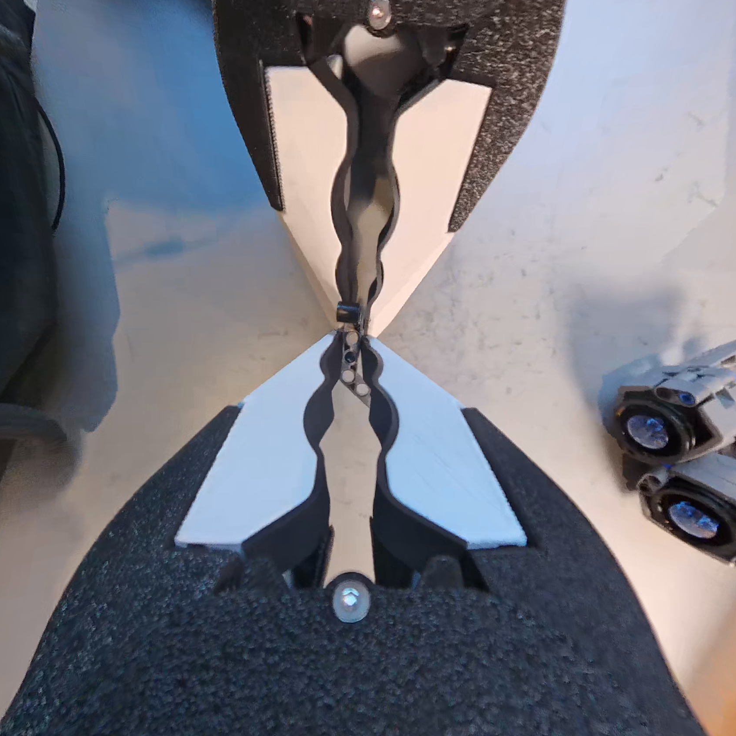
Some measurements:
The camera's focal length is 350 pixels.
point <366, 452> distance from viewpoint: 17.7 cm.
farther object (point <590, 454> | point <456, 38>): Point <590, 454>.
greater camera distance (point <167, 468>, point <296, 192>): Point <296, 192>.
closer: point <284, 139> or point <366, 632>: Point <366, 632>.
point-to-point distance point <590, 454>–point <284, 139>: 20.0 cm.
